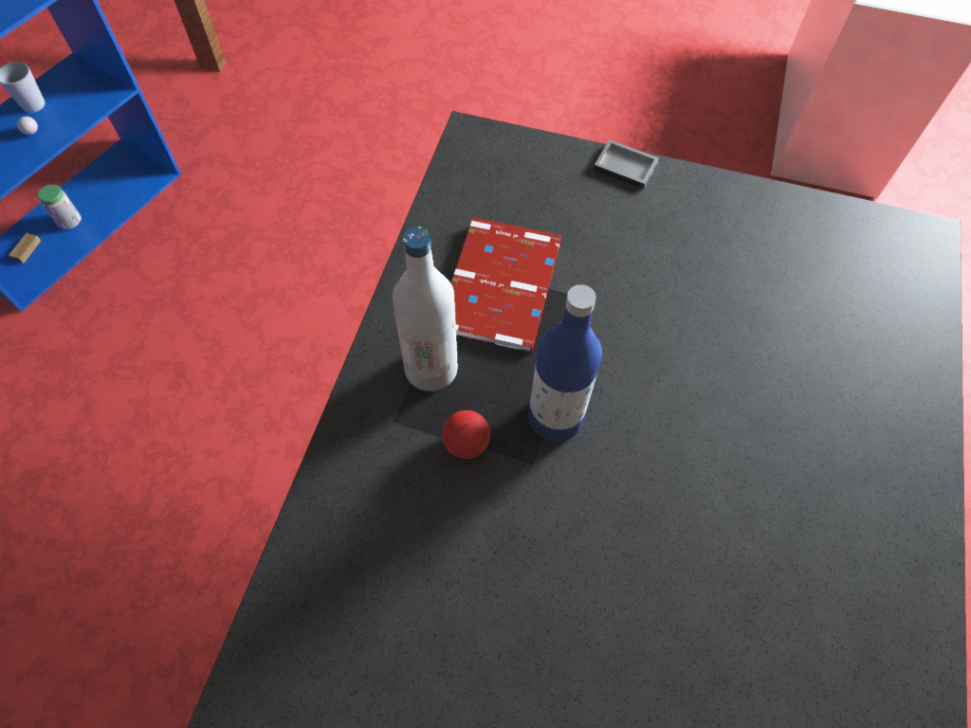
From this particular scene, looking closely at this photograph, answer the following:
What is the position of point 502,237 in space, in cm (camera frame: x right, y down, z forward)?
(2.6, -19.8, 120.0)

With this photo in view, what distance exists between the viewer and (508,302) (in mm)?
1141

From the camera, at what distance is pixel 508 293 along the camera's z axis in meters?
1.15

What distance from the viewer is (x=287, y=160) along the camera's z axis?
2.12 meters

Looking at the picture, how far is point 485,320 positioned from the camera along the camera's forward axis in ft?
3.69

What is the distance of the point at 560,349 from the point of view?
0.87 metres

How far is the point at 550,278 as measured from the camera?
1165mm

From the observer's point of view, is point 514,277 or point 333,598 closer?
point 333,598

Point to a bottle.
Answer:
(565, 370)

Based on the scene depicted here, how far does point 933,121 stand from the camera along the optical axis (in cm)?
221.0

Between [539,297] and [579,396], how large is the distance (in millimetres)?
253

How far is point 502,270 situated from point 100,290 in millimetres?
1225

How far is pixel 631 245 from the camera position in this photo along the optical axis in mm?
1216

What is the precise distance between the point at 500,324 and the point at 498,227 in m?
0.18

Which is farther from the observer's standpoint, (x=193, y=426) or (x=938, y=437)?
(x=193, y=426)

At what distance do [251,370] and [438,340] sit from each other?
3.163 feet

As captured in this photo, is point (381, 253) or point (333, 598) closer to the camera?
point (333, 598)

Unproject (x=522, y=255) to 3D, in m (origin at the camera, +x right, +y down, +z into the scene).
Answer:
(0.058, -0.168, 1.183)
